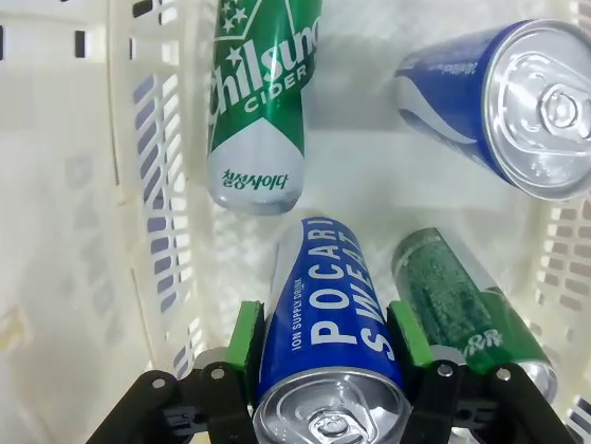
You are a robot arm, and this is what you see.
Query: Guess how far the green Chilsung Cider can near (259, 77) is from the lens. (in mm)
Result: Approx. 163 mm
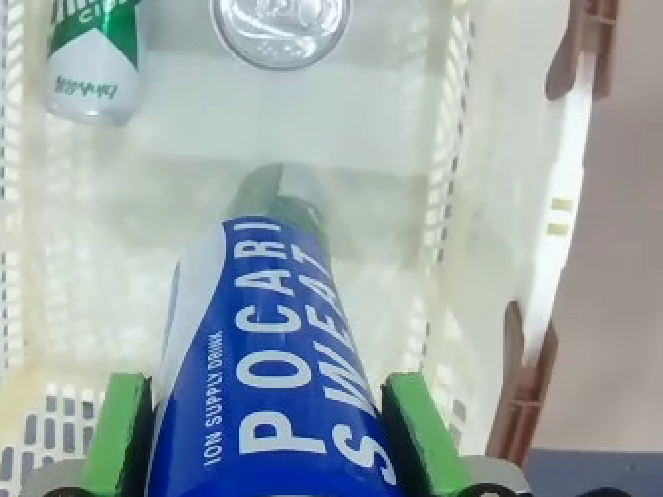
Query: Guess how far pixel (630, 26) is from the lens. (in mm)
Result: Approx. 380 mm
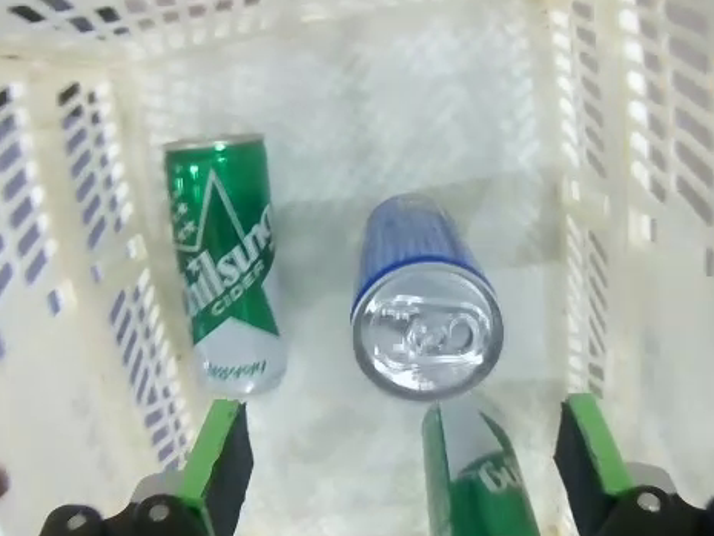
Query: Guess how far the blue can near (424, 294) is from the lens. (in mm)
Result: Approx. 180 mm
